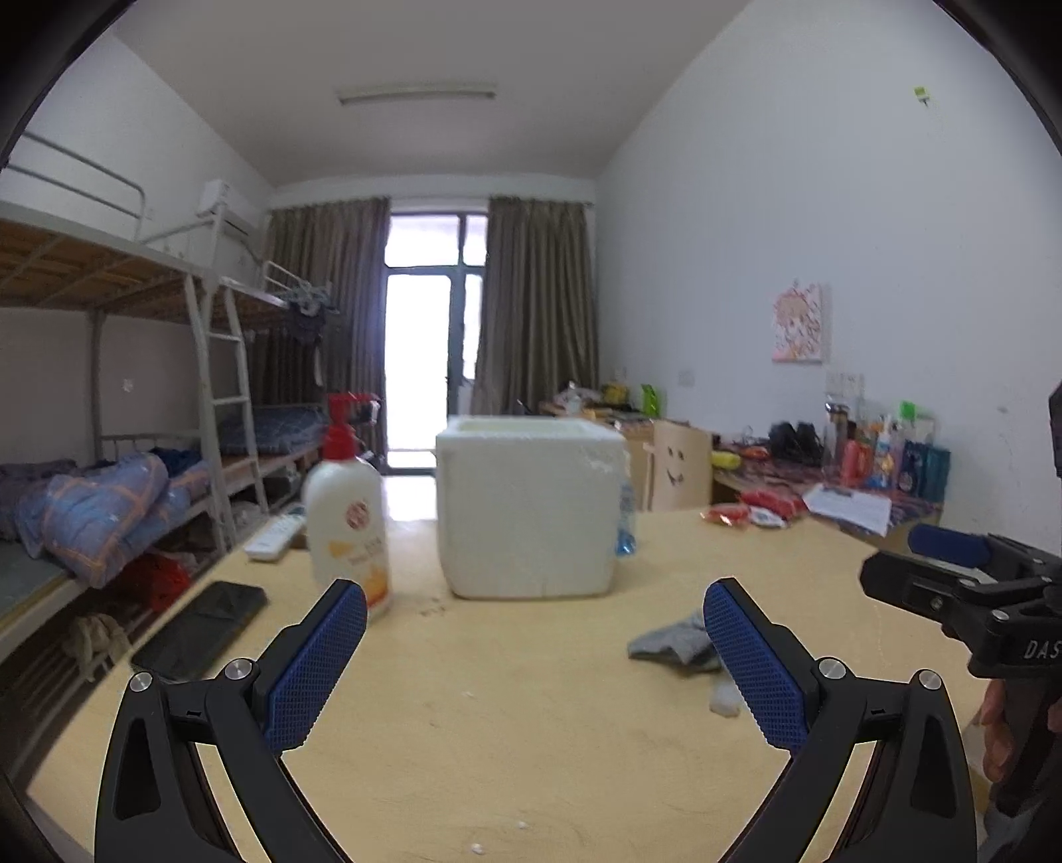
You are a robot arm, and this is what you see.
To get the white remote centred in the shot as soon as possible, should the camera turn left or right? left
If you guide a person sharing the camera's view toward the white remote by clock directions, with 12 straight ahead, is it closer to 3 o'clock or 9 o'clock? 9 o'clock
